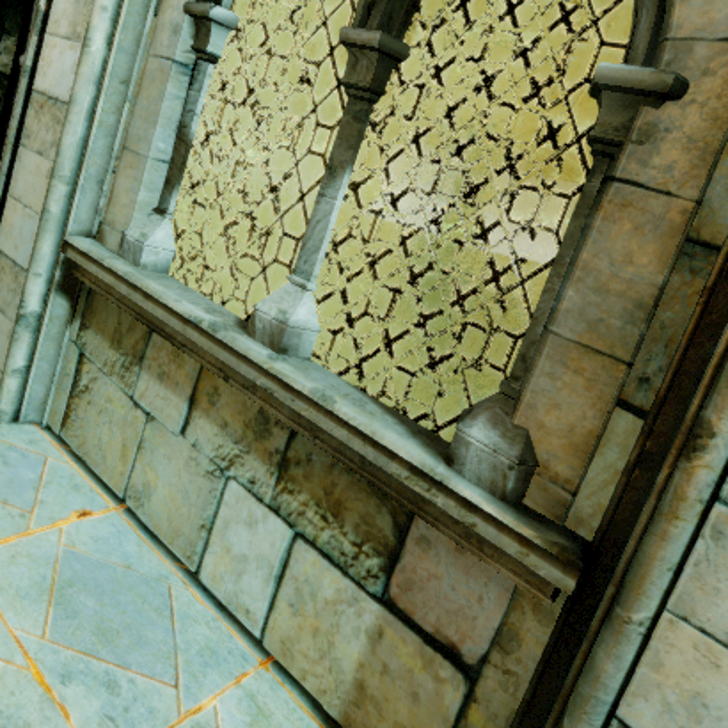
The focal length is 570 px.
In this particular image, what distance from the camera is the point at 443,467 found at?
1686 millimetres

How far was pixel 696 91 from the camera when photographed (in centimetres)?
130

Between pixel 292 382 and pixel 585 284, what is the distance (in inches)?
39.4

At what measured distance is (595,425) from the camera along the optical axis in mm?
1508

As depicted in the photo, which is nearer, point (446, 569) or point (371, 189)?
point (446, 569)

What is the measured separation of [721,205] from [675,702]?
3.72 feet

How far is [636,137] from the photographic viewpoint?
1.38 meters

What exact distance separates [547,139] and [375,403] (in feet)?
46.4

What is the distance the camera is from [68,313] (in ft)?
9.78

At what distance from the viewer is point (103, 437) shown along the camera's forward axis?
285 centimetres

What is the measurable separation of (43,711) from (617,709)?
1.60 m

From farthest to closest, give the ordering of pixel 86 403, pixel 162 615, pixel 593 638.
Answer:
1. pixel 86 403
2. pixel 162 615
3. pixel 593 638

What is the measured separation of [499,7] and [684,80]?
15.0 metres

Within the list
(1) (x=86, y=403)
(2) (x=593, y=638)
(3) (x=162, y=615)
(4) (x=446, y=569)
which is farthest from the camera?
(1) (x=86, y=403)

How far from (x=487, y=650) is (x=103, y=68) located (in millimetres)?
2878

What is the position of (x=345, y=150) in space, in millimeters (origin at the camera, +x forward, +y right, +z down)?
(2021, -68, -797)

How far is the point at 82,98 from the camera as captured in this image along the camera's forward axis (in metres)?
2.59

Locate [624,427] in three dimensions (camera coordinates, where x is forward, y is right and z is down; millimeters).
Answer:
(1480, 679, 156)

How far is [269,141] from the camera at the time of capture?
14141 mm

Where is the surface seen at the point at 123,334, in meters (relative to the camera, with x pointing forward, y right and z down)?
(2.73, -1.13, -0.16)

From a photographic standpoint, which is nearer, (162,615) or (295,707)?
(295,707)

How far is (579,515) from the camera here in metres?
1.57

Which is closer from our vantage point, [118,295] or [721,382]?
[721,382]
